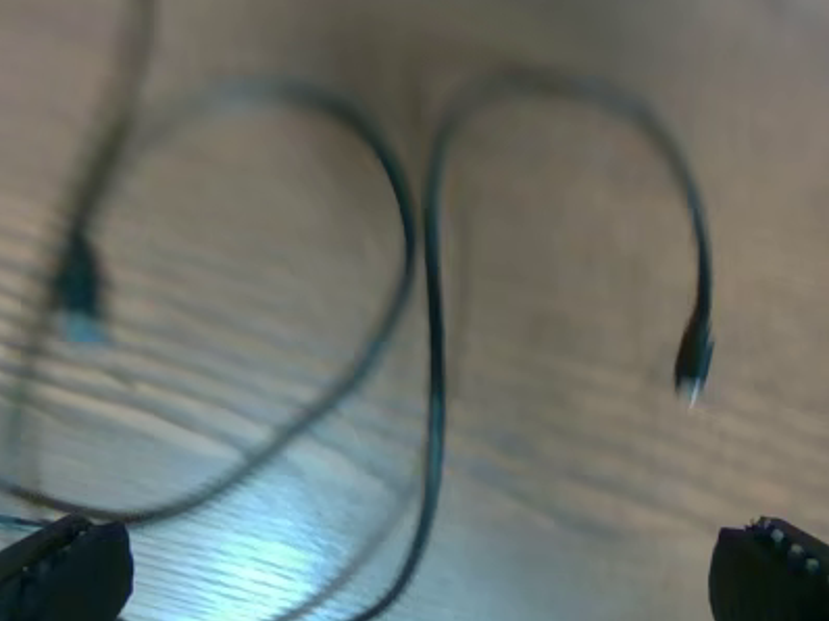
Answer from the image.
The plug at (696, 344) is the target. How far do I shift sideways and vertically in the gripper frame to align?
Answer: Right by 4.4 inches / down by 2.4 inches
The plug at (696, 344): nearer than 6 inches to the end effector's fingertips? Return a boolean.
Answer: False
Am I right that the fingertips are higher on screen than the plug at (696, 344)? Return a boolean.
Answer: False
